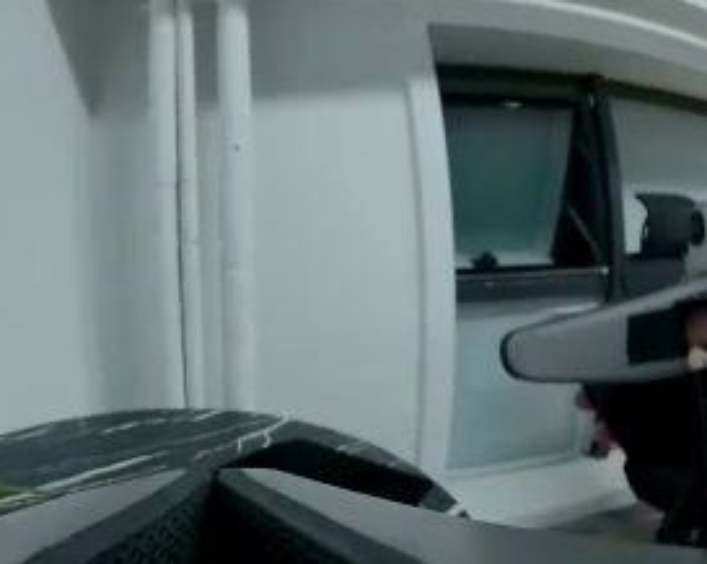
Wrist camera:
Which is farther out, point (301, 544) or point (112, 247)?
It would be point (112, 247).
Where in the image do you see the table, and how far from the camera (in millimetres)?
(68, 448), 493 mm
